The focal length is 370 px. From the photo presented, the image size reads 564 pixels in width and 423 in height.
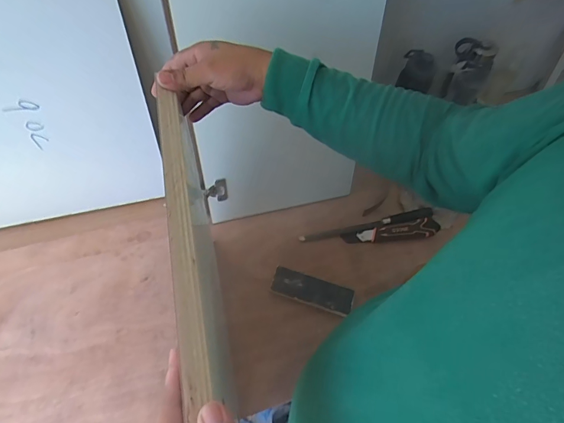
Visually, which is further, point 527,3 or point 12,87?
point 527,3

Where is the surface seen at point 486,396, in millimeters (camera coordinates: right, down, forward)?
(109, 99, 196)

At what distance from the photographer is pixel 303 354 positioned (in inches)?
28.86

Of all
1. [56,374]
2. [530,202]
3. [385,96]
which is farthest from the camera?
[56,374]

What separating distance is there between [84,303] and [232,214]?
35.1 cm

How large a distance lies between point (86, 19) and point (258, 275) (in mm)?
560

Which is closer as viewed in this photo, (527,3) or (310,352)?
(310,352)

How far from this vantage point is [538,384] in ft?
0.57

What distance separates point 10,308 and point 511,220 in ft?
2.84

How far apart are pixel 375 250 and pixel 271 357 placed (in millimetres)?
334

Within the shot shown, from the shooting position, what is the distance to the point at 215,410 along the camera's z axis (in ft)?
0.84

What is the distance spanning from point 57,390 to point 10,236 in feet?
1.20

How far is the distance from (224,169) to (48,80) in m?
0.34

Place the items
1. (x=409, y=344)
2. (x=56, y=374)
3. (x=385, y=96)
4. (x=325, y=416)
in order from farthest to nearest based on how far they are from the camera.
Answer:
(x=56, y=374)
(x=385, y=96)
(x=325, y=416)
(x=409, y=344)

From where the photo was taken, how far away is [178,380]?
0.27m

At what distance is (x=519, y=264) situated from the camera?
0.683 feet

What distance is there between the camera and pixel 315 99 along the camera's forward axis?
16.86 inches

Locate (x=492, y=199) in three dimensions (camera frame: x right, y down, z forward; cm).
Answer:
(15.3, -0.8, 26.5)

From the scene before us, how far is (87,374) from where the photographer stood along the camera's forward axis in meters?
0.68

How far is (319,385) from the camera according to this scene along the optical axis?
338 mm

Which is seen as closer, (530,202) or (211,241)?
(530,202)

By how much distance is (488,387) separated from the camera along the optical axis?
0.645ft

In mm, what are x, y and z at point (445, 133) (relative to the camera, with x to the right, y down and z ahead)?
(177, -84, 395)
